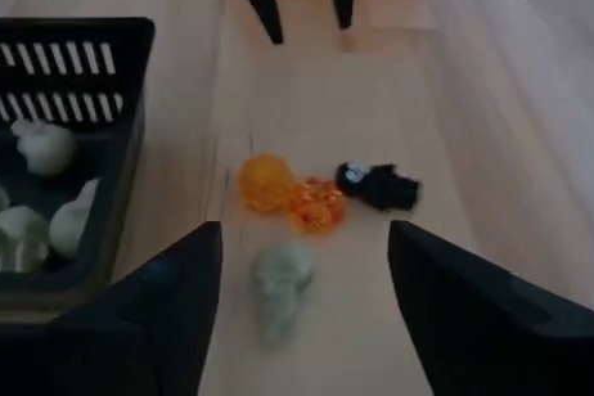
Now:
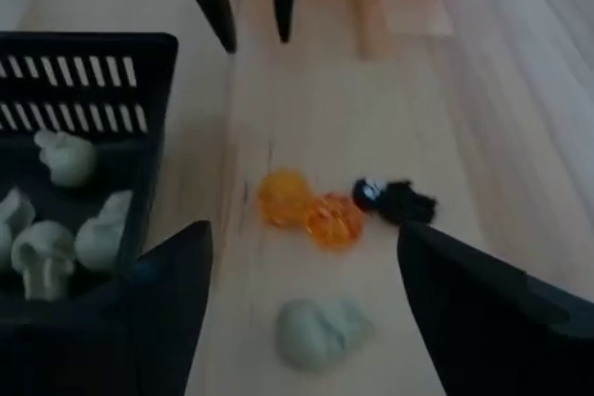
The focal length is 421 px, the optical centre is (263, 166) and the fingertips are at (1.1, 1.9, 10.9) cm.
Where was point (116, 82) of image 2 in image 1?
[94, 70]
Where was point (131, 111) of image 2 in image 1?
[110, 99]
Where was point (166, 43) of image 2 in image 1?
[143, 26]
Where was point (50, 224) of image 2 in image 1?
[24, 209]
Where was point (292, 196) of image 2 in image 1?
[273, 181]
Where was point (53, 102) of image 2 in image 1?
[31, 92]
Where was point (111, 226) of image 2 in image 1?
[85, 210]
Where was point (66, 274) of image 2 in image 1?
[39, 259]
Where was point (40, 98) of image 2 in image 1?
[18, 88]
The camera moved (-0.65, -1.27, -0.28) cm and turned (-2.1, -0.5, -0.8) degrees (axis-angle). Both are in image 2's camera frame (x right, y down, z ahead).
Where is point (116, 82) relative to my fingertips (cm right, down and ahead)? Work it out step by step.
In image 1: (94, 70)
Lens distortion: small
With the camera's turn undone = (94, 70) rotated by (2.1, 0.5, 0.8) degrees = (98, 52)
Disparity in y = 52 − 82 = -30 px
Pixels from centre = 52 − 166 = -114 px
Depth = (focal length × move down − pixels from centre × move ahead) ÷ disparity = (421 × (-1.27) − (-114) × (-0.28)) ÷ (-30) = (-534.67 − 31.92) ÷ (-30) = -566.59 ÷ (-30) = 18.9 cm
Right of the camera = (x − centre x) × depth ÷ focal length = (116 − 263) × 18.9 ÷ 421 = -6.6 cm
Down from the camera = (y − centre y) × depth ÷ focal length = (82 − 166) × 18.9 ÷ 421 = -3.8 cm
Offset = (right, down, depth) − fingertips = (-6.6, -3.8, 18.9) − (1.1, 1.9, 10.9) = (-7.7, -5.7, 8.0) cm
Would closing now pinch that exact spot? no
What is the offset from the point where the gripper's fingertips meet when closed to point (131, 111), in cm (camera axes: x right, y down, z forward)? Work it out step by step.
In image 1: (110, 99)
Lens distortion: small
With the camera's turn undone = (110, 99) rotated by (2.1, 0.5, 0.8) degrees = (114, 81)
Disparity in y = 81 − 111 = -30 px
Pixels from centre = 81 − 166 = -85 px
Depth = (focal length × move down − pixels from centre × move ahead) ÷ disparity = (421 × (-1.27) − (-85) × (-0.28)) ÷ (-30) = (-534.67 − 23.8) ÷ (-30) = -558.47 ÷ (-30) = 18.6 cm
Right of the camera = (x − centre x) × depth ÷ focal length = (131 − 263) × 18.6 ÷ 421 = -5.8 cm
Down from the camera = (y − centre y) × depth ÷ focal length = (111 − 166) × 18.6 ÷ 421 = -2.4 cm
Offset = (right, down, depth) − fingertips = (-5.8, -2.4, 18.6) − (1.1, 1.9, 10.9) = (-6.9, -4.3, 7.7) cm
Would closing now pinch that exact spot? no
